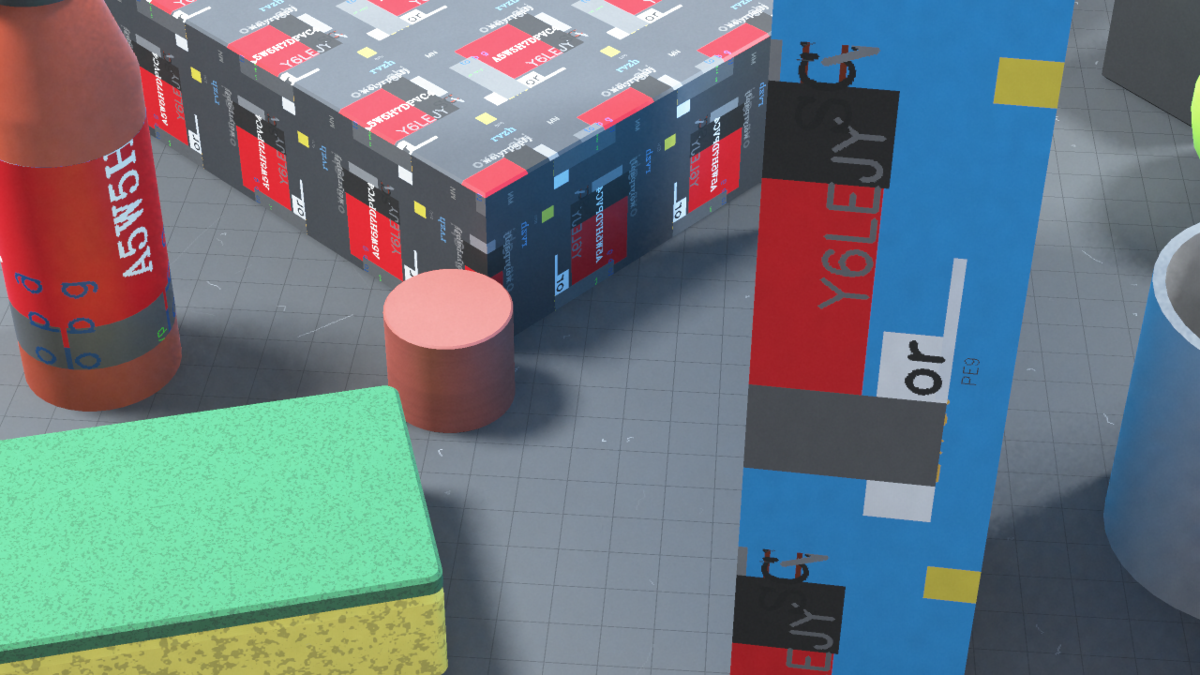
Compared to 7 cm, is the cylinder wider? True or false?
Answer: false
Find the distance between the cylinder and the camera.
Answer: 57.1 cm
